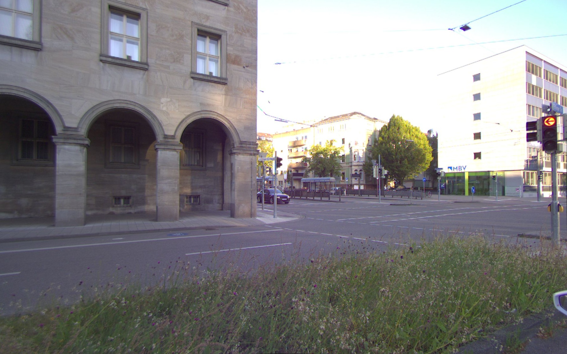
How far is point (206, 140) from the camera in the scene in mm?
17528

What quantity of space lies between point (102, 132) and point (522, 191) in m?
57.6

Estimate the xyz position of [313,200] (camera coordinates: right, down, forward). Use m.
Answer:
(2.89, 2.10, 30.41)

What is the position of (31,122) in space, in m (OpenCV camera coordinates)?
(-11.92, -2.54, 13.64)

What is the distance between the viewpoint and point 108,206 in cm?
1493

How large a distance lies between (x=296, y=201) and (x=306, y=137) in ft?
155

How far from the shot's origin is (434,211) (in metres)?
17.6

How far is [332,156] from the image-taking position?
67395mm

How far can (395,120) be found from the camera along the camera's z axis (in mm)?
57209

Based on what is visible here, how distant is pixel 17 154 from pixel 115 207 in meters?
4.63

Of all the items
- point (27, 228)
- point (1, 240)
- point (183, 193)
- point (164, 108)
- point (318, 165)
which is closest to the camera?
point (1, 240)

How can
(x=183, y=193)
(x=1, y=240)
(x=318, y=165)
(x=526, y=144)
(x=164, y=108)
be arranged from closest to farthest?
(x=1, y=240), (x=164, y=108), (x=183, y=193), (x=526, y=144), (x=318, y=165)

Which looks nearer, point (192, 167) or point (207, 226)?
point (207, 226)

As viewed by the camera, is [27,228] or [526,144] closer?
[27,228]

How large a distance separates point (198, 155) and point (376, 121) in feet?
188

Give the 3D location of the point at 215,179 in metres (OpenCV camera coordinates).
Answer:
(-4.30, 0.01, 17.72)

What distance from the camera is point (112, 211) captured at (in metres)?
14.9

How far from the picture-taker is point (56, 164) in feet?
36.6

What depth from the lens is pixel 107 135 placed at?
15.0 metres

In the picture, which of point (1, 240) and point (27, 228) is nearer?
point (1, 240)

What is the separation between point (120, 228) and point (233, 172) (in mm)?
5694

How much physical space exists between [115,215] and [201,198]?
4.66m

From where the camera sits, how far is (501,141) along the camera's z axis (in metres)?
47.4
